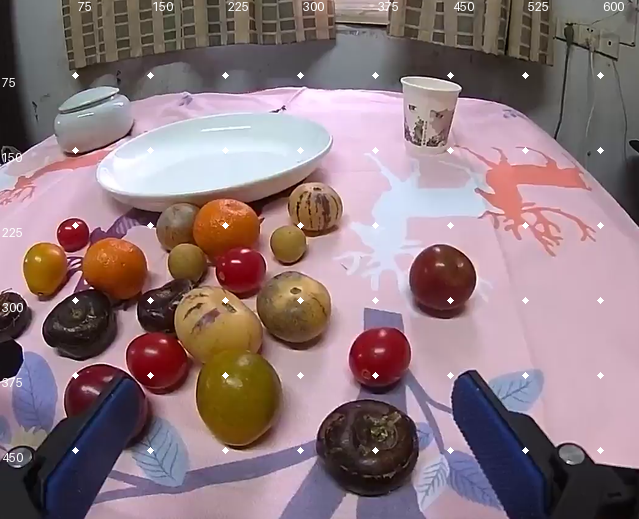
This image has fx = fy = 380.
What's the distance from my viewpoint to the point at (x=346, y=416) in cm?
about 14.6 centimeters
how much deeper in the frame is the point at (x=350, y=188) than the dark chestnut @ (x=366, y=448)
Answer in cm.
about 22.1 centimeters
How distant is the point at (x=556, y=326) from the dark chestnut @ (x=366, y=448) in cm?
about 15.0 centimeters
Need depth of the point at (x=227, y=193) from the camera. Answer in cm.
about 28.9 centimeters
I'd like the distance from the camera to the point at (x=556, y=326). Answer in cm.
about 20.1 centimeters
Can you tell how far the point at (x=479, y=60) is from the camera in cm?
about 93.6 centimeters
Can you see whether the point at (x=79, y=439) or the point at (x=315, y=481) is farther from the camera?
the point at (x=315, y=481)
